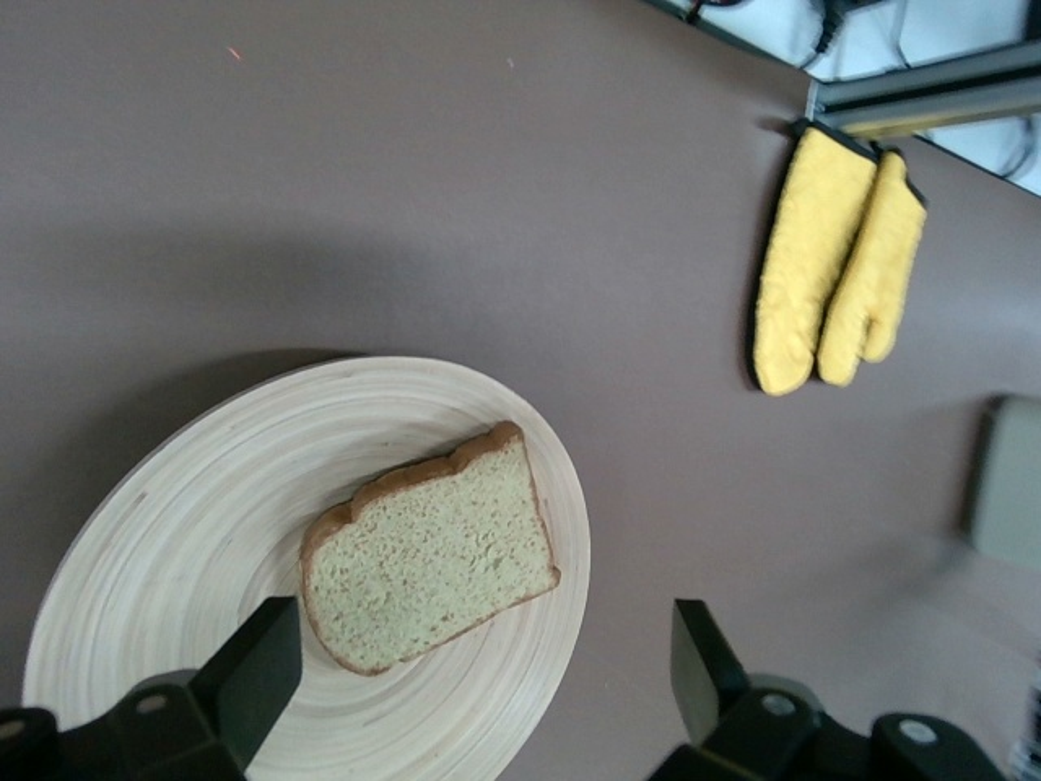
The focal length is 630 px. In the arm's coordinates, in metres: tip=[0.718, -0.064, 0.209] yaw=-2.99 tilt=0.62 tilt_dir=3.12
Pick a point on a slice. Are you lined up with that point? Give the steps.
Slice: at (439, 545)
Spot straight below the gripper: (288, 467)
Gap right in the image ≈ 0.075 m
Gap up in the image ≈ -0.056 m
Image right, in the arm's axes = (cos(yaw), sin(yaw)) = (cos(-2.99), sin(-2.99)) = (-0.989, -0.151)
Image up, in the arm's axes = (-sin(yaw), cos(yaw)) = (0.151, -0.989)
Move = gap right × image right + gap up × image up = 0.075 × (-0.989, -0.151) + (-0.056) × (0.151, -0.989) = (-0.083, 0.044) m
Goal = tip + move = (0.718, -0.064) + (-0.083, 0.044) = (0.635, -0.020) m
Length of the move = √((-0.083)² + 0.044²) = 0.094 m
Lined up (within 0.02 m)? 0.094 ≥ 0.02, so no
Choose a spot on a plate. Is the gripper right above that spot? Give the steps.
Plate: at (192, 537)
Spot straight below the gripper: (288, 467)
Gap right in the image ≈ -0.046 m
Gap up in the image ≈ -0.025 m
Image right, in the arm's axes = (cos(yaw), sin(yaw)) = (cos(-2.99), sin(-2.99)) = (-0.989, -0.151)
Image up, in the arm's axes = (-sin(yaw), cos(yaw)) = (0.151, -0.989)
Move = gap right × image right + gap up × image up = -0.046 × (-0.989, -0.151) + (-0.025) × (0.151, -0.989) = (0.042, 0.032) m
Goal = tip + move = (0.718, -0.064) + (0.042, 0.032) = (0.760, -0.032) m
Length of the move = √(0.042² + 0.032²) = 0.053 m
Lined up (within 0.02 m)? 0.053 ≥ 0.02, so no
